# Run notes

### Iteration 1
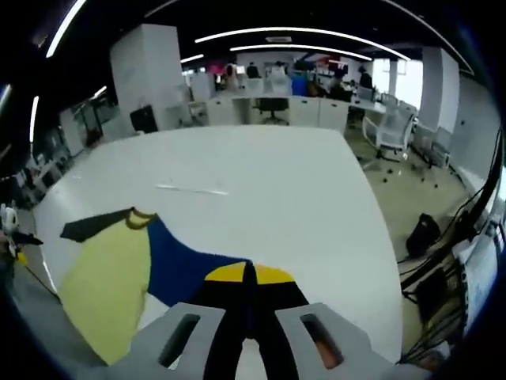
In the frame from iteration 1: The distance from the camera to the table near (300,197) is 0.45 metres.

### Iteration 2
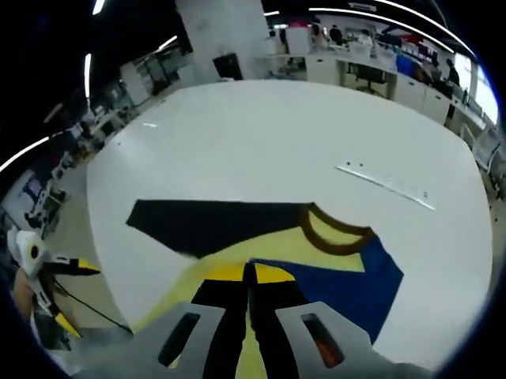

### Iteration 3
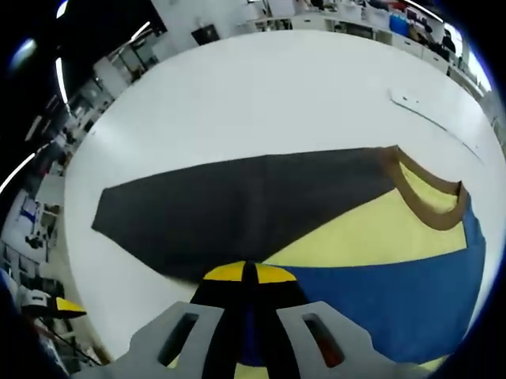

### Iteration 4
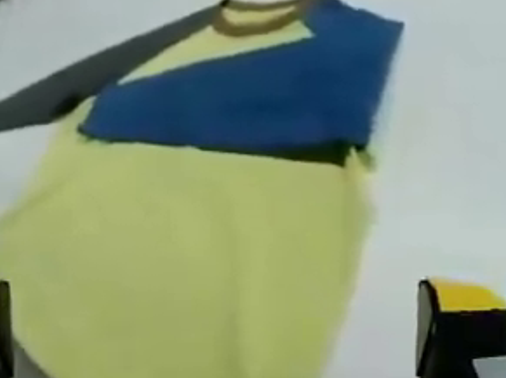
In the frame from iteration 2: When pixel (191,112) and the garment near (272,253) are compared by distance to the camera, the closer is the garment near (272,253).
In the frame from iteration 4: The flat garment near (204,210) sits 0.27 metres from the camera.
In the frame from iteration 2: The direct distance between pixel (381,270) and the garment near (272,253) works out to 0.19 metres.
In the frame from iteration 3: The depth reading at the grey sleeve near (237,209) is 0.15 metres.
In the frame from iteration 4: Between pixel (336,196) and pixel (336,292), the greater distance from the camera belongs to pixel (336,196).
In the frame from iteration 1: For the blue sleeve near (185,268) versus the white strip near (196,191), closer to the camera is the blue sleeve.
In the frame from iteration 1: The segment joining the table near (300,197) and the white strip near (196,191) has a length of 0.31 metres.
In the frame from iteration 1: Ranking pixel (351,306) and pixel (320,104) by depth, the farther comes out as pixel (320,104).
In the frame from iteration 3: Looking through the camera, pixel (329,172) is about 0.14 metres away.
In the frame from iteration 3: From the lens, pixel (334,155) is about 0.15 metres away.
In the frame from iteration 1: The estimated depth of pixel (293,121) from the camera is 2.08 metres.
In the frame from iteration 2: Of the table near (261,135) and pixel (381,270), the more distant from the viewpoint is the table near (261,135).
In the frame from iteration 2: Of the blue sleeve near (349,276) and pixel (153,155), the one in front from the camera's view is the blue sleeve near (349,276).
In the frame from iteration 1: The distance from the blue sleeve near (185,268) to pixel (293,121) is 2.21 metres.
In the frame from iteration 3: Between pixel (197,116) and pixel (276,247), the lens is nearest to pixel (276,247).
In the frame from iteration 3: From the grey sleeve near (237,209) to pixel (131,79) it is 6.41 metres.
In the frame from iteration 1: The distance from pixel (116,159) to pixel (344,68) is 5.44 metres.
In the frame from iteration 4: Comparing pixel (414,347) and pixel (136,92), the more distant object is pixel (136,92).
